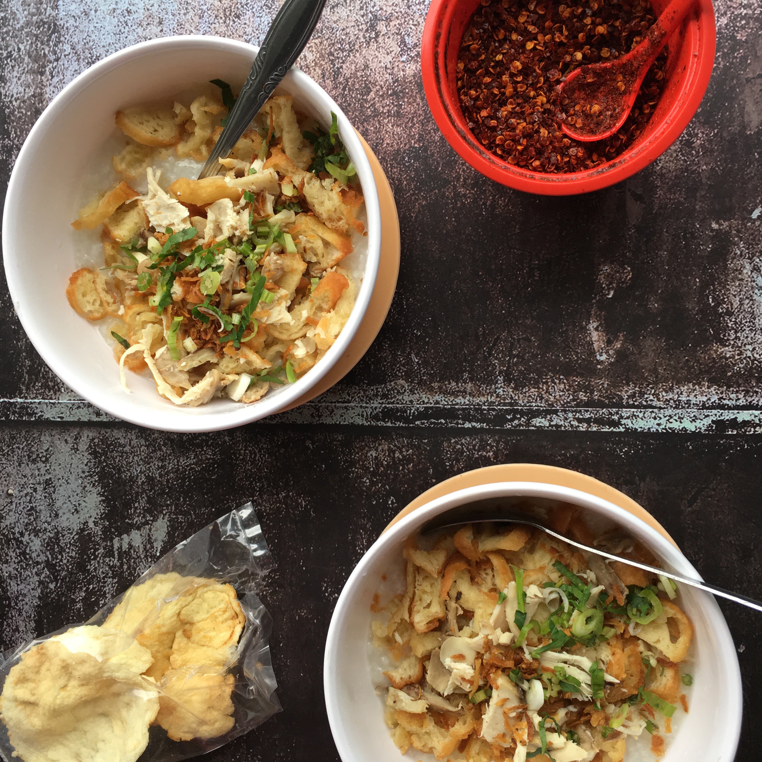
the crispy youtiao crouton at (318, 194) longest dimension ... 4.6 cm
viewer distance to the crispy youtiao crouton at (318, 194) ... 34.7 cm
